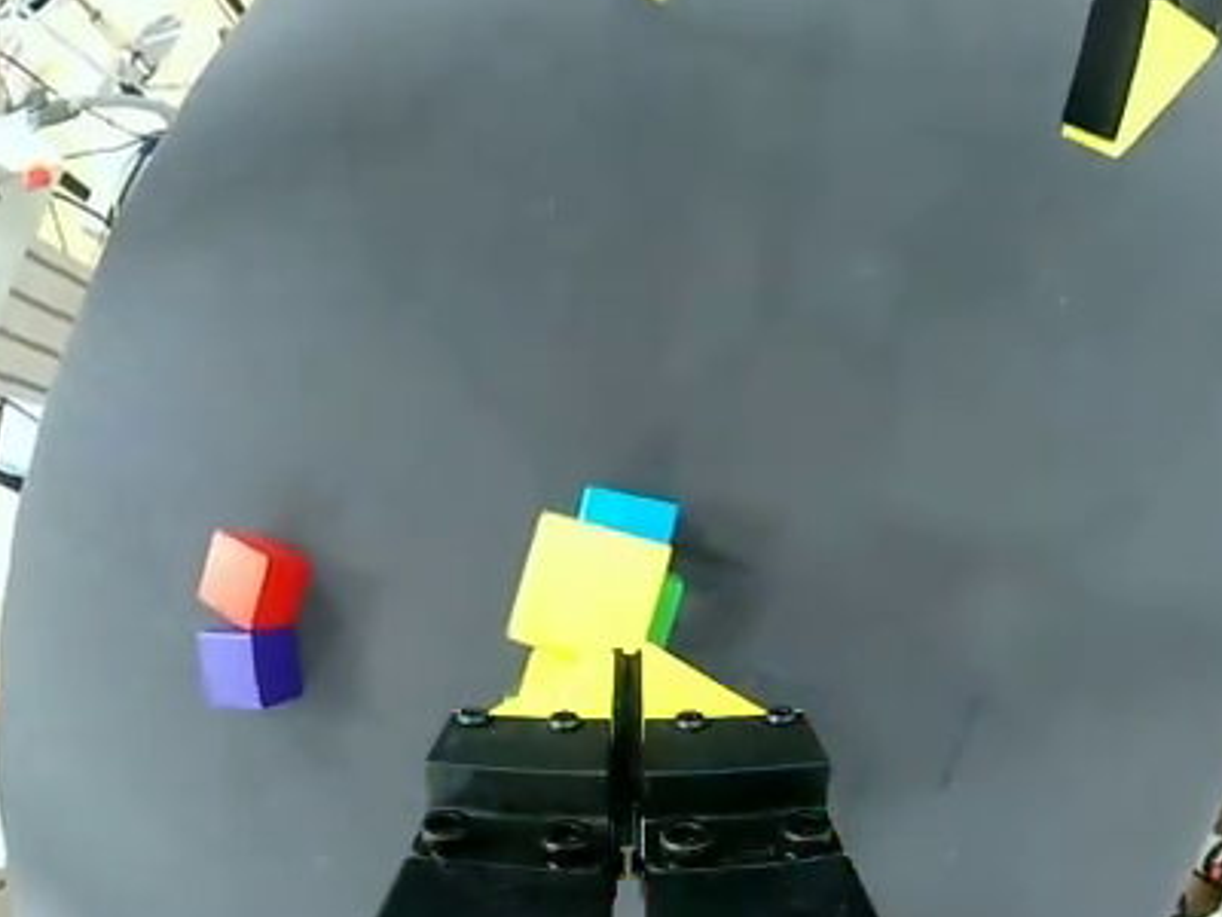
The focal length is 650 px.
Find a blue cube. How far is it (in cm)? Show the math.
Location: (649, 518)
Opposite edges: (580, 501), (672, 524)
Apparent span = sqrt((672 - 580)^2 + (524 - 501)^2) = 95 px
Physical span ≈ 2.9 cm
Depth = focal length * physical span / apparent span = 650 * 2.9 / 95 = 19.8 cm
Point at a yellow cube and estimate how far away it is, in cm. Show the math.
Location: (588, 591)
Opposite edges: (525, 575), (651, 611)
Apparent span = sqrt((651 - 525)^2 + (611 - 575)^2) = 131 px
Physical span ≈ 2.9 cm
Depth = focal length * physical span / apparent span = 650 * 2.9 / 131 = 14.4 cm
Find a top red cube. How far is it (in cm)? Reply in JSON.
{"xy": [255, 579], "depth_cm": 20.0}
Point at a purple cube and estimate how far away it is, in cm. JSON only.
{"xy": [248, 670], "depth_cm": 19.3}
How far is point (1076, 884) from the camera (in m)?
0.182
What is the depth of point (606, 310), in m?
0.244
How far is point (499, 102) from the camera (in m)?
0.268
